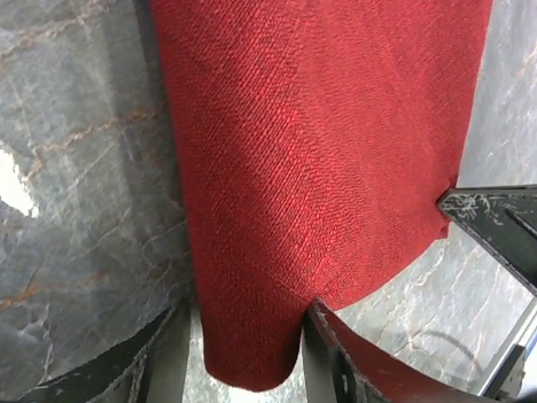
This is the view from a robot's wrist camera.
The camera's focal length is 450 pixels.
Operator: Please report the distance between the fingertips and the cloth at 319,90. Round it. Tell me briefly.
Robot: Around 8cm to the cloth at 319,90.
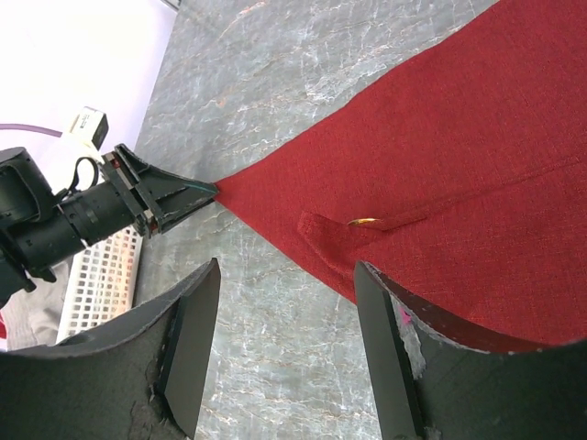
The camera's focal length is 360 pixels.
Operator: Please report the distance between the fingertips and the cloth at 459,150. Round it. Tell me briefly.
Robot: Around 19cm to the cloth at 459,150.
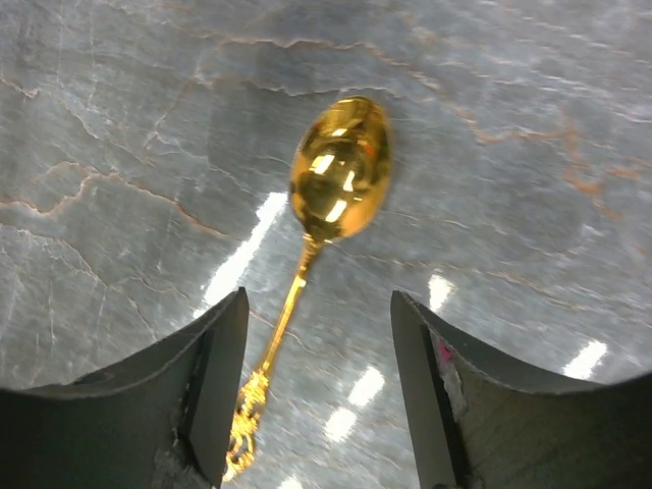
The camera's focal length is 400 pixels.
Operator: Please report the distance between the fingertips and the gold spoon at 342,158. Round it. Tell me briefly.
Robot: Around 6cm to the gold spoon at 342,158.
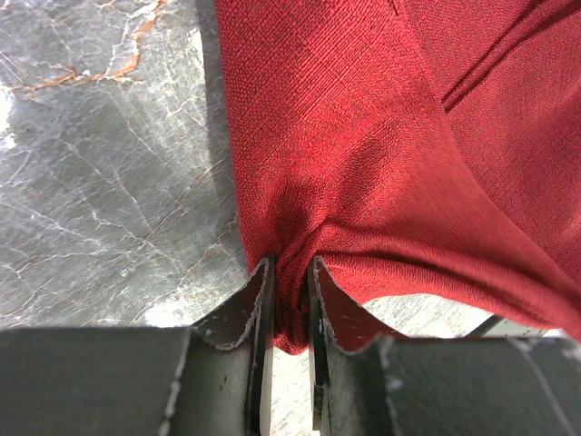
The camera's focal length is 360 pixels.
Operator: Please report the distance between the fingertips and the cloth at 406,132. Round it. Tell me briefly.
Robot: Around 8cm to the cloth at 406,132.
